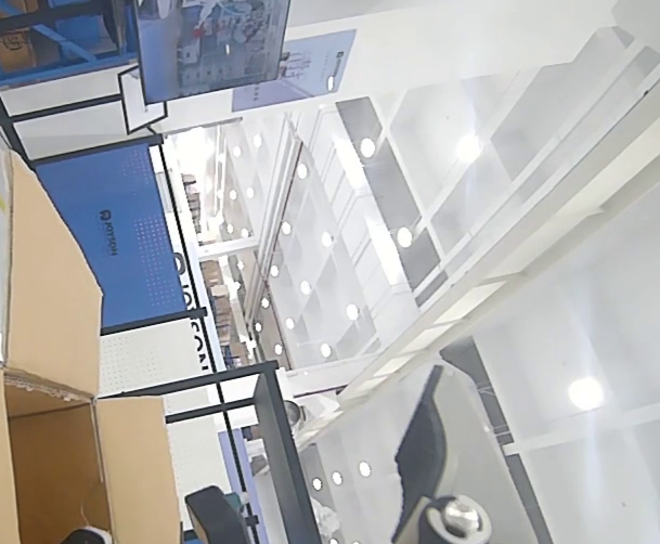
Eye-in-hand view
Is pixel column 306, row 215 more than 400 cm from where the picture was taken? yes
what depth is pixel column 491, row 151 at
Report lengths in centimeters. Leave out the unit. 551.0
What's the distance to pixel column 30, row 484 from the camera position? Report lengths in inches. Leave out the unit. 17.4
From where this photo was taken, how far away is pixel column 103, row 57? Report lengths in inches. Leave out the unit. 115.6
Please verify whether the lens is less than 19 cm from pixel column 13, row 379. no
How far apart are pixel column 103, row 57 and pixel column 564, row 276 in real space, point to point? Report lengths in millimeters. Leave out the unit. 4352
